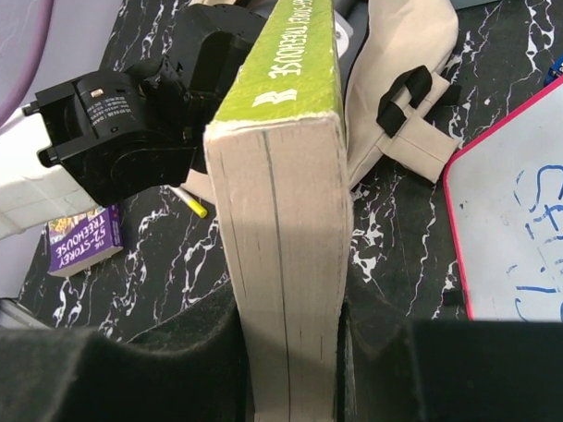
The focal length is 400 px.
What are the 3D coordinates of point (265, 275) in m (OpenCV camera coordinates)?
(-0.003, 0.013, 0.084)

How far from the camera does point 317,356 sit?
94 millimetres

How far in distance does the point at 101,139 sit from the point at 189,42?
0.08 meters

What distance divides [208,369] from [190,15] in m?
0.25

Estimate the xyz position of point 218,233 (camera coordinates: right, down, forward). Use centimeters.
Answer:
(-8.4, 3.0, 55.8)

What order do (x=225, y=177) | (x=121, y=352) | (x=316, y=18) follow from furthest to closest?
(x=316, y=18), (x=225, y=177), (x=121, y=352)

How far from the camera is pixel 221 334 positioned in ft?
0.26

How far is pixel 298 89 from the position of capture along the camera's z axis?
0.08 metres

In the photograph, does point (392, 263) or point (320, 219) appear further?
point (392, 263)

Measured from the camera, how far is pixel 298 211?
7.5cm

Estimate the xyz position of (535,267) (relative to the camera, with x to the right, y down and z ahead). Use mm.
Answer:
(194, 43, 286)

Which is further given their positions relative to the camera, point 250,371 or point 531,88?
point 531,88

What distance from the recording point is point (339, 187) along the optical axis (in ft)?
0.24

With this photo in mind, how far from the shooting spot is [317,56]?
9.9 cm

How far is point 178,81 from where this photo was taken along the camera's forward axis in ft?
0.91

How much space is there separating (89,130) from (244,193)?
219 mm

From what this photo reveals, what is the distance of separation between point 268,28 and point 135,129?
0.484ft

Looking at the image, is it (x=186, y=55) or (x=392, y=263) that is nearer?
(x=186, y=55)

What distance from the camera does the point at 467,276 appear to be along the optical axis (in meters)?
0.36

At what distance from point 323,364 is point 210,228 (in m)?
0.48

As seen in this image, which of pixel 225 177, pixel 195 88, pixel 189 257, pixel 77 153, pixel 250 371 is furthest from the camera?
pixel 189 257

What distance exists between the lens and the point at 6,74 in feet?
2.35

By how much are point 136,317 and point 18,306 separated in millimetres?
298
